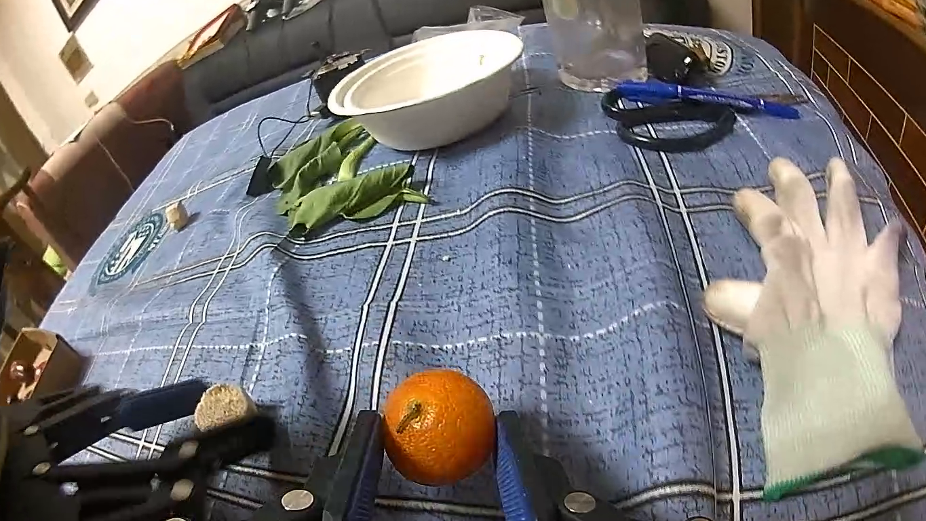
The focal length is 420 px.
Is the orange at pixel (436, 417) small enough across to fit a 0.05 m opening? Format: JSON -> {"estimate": true}
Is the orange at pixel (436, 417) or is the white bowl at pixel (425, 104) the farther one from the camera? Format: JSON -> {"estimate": "white bowl"}
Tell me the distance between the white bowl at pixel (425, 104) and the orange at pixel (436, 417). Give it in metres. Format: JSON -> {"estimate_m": 0.191}
